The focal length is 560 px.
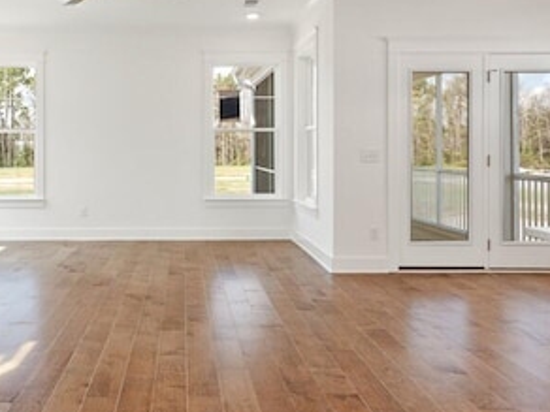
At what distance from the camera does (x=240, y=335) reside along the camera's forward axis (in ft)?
12.1

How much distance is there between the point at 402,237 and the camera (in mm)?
5804

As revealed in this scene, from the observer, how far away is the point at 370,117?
18.6 ft

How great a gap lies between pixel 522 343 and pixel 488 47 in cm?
311

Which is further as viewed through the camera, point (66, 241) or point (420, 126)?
point (66, 241)

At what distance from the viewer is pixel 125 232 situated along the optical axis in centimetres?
717

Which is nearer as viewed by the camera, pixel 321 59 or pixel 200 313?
pixel 200 313

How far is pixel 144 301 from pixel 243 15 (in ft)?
12.6

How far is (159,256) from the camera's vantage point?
622cm

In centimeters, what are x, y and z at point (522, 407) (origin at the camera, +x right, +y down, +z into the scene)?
(110, 91, 291)

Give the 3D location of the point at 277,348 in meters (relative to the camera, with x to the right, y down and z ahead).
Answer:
(-0.01, 0.85, 3.48)

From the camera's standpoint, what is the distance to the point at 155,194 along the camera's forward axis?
7.20 m

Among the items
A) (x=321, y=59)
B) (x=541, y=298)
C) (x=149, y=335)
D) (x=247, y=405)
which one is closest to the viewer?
(x=247, y=405)

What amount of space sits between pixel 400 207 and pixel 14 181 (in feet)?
15.7

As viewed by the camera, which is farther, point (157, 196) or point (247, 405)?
point (157, 196)

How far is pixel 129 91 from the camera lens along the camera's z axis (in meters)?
6.99

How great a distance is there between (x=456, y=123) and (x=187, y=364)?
152 inches

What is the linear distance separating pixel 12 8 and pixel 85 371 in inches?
180

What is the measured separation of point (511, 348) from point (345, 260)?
2.11 metres

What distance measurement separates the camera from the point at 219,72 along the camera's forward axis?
7.33 metres

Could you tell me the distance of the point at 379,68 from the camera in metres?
5.64

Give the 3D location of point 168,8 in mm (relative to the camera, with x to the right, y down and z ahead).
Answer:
(-1197, -2213, 6030)

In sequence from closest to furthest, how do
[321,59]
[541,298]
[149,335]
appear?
1. [149,335]
2. [541,298]
3. [321,59]
